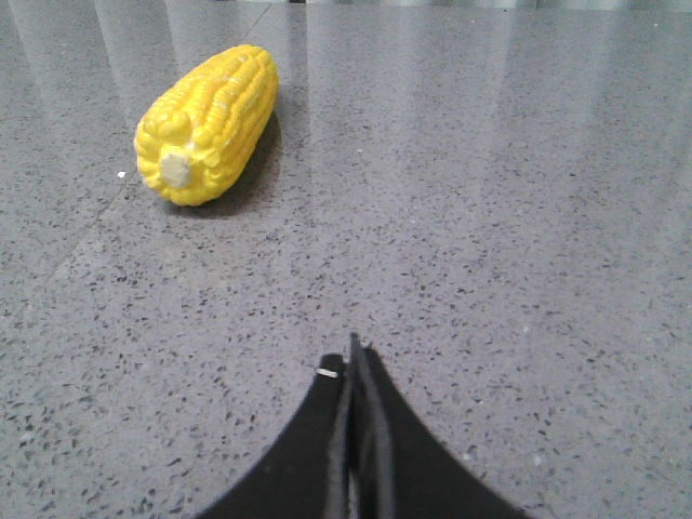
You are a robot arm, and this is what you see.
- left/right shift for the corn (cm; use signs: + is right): -6.6
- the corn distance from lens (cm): 23.1
